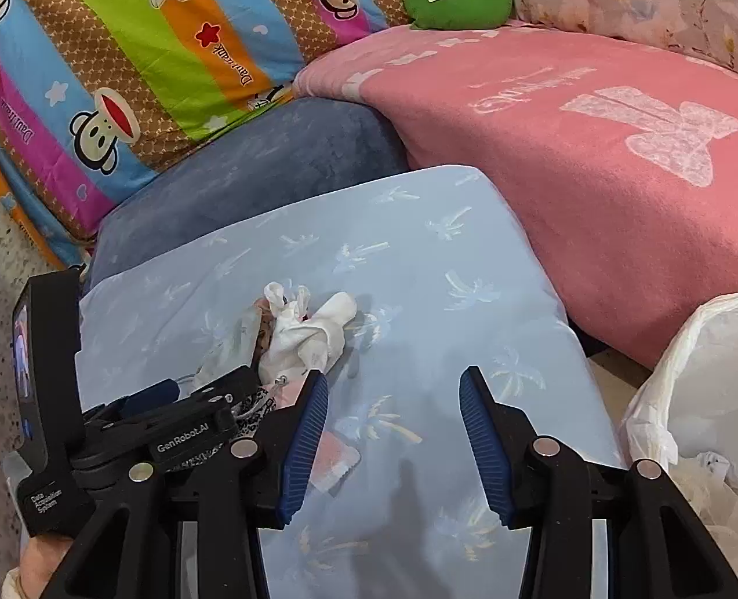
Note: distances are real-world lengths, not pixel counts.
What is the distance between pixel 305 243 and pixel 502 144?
264mm

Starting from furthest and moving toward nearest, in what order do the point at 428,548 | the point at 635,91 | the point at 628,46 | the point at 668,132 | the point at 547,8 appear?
the point at 547,8 → the point at 628,46 → the point at 635,91 → the point at 668,132 → the point at 428,548

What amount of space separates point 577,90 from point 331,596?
61.6 cm

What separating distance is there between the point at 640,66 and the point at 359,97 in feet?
1.90

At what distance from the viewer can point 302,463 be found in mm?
87

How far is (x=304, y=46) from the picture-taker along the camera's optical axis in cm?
81.8

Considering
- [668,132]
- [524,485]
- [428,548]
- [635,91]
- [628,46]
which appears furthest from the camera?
[628,46]

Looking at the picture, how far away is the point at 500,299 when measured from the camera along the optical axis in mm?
263

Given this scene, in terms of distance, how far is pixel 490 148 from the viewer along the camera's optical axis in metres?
0.41

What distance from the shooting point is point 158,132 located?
0.74 m

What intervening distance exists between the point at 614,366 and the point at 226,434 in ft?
1.55

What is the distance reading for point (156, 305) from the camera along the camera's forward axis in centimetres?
41.0

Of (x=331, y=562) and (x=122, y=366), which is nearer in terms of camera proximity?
(x=331, y=562)

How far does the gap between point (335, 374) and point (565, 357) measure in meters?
0.17

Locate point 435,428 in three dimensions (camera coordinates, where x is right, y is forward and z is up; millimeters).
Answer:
(41, 215, -82)

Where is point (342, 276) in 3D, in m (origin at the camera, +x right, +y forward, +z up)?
(-0.025, 0.333, 0.021)

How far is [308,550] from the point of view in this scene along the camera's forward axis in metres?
0.18

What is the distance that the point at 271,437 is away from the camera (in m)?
0.09

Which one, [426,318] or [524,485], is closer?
[524,485]

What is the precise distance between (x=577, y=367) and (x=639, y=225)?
17.7cm

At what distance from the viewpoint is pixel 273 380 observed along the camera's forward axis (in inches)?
9.99

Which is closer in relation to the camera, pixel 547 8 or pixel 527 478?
pixel 527 478

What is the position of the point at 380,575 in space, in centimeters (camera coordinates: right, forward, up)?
(0.4, 16.1, -15.8)
